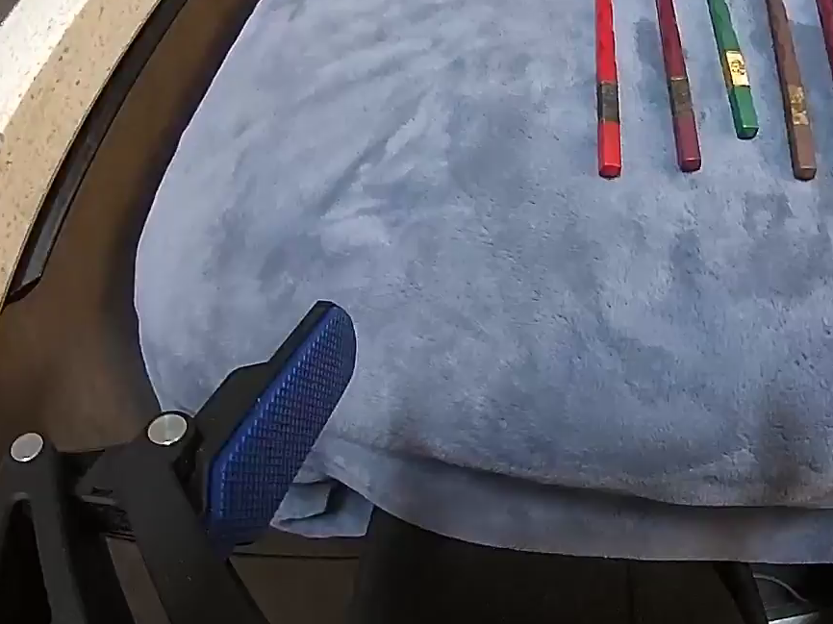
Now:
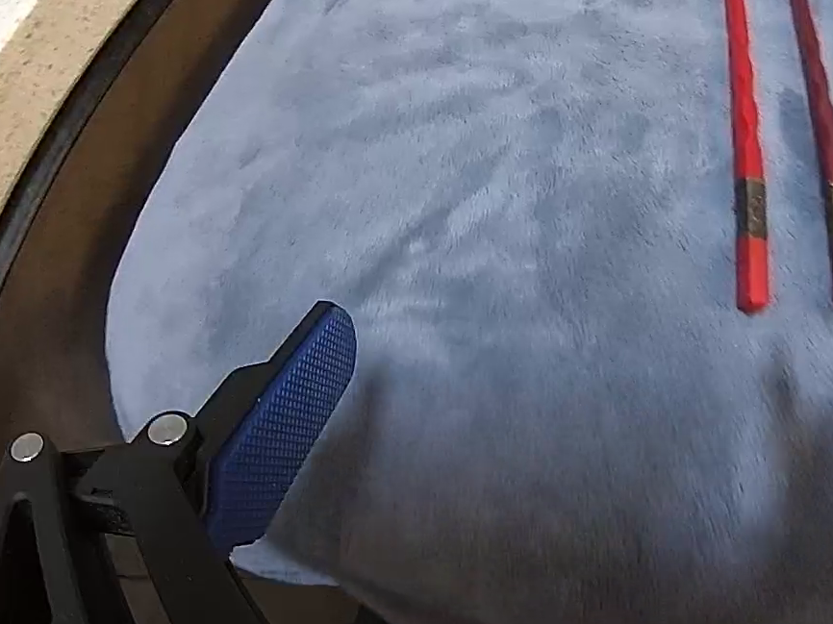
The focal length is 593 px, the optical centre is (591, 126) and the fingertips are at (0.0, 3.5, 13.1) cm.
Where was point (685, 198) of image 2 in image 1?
[557, 104]
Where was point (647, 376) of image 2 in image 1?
[530, 228]
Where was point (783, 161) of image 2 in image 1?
[637, 69]
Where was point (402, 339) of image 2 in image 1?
[355, 229]
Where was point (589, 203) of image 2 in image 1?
[484, 115]
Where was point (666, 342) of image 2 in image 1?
[543, 204]
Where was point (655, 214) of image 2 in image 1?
[534, 118]
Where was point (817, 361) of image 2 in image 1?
[665, 208]
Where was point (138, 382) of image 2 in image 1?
[164, 308]
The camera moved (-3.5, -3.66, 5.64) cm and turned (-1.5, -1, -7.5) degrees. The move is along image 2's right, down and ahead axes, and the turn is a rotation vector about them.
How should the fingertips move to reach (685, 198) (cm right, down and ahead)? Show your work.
Same point in image 1: (557, 104)
Lens distortion: small
Corrected for the turn = (557, 104) rotated by (1.5, 1, 7.5) degrees = (571, 85)
Parallax in x = 571 - 685 = -114 px
Pixels from centre = 571 - 591 = -20 px
Depth = (focal length * move right - pixels from centre * move ahead) / parallax = (593 * (-3.5) - (-20) * 5.64) / (-114) = (-2075.5 - (-112.8)) / (-114) = -1962.7 / (-114) = 17.2 cm
Right of the camera = (x - centre x) * depth / focal length = (685 - 591) * 17.2 / 593 = 2.7 cm
Down from the camera = (y - centre y) * depth / focal length = (198 - 126) * 17.2 / 593 = 2.1 cm
From the fingertips = (right, down, depth) - fingertips = (2.7, 2.1, 17.2) - (0.0, 3.5, 13.1) = (2.7, -1.4, 4.1) cm
Is that point where the fingertips would close? no
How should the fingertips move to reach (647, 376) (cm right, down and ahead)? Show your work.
Same point in image 1: (530, 228)
Lens distortion: too large to triangulate
Estimated depth ≈ 14.0 cm
Right of the camera ≈ 1.4 cm
Down from the camera ≈ 6.3 cm
From the fingertips = (right, down, depth) - fingertips = (1.4, 6.3, 14.0) - (0.0, 3.5, 13.1) = (1.4, 2.8, 0.9) cm
Is that point where the fingertips would close? no
